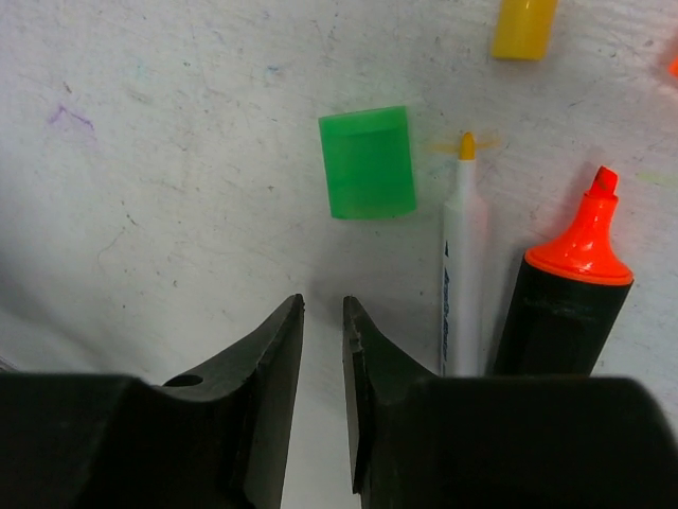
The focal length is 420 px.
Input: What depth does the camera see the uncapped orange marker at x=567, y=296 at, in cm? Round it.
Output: 11 centimeters
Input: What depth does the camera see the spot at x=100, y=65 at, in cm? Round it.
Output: 16 centimeters
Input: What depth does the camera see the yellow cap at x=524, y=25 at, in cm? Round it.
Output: 10 centimeters
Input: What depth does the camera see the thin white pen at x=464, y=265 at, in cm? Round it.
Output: 13 centimeters
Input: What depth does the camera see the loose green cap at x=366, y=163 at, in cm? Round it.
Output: 12 centimeters
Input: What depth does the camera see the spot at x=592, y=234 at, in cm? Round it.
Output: 11 centimeters
